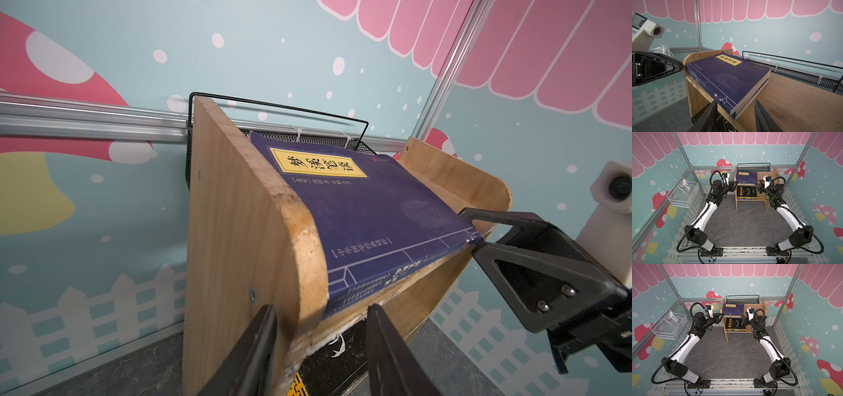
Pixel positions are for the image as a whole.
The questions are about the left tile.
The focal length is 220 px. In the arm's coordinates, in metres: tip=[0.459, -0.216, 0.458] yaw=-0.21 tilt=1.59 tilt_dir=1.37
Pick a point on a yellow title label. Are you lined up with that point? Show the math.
Yellow title label: at (318, 164)
Spot straight below the gripper: (318, 319)
Offset right in the picture ≈ -0.004 m
Offset up in the picture ≈ 0.130 m
Picture right, in the arm's axes = (cos(yaw), sin(yaw)) = (cos(-0.21), sin(-0.21)) = (0.978, -0.208)
Picture up, in the arm's axes = (-sin(yaw), cos(yaw)) = (0.208, 0.978)
Move = offset right · picture right + offset up · picture up = -0.004 · (0.978, -0.208) + 0.130 · (0.208, 0.978) = (0.023, 0.128) m
Target = tip + move = (0.459, -0.216) + (0.023, 0.128) = (0.482, -0.088) m
Distance to move = √(0.023² + 0.128²) = 0.130 m
Lined up (within 0.02 m)? 0.130 ≥ 0.02, so no
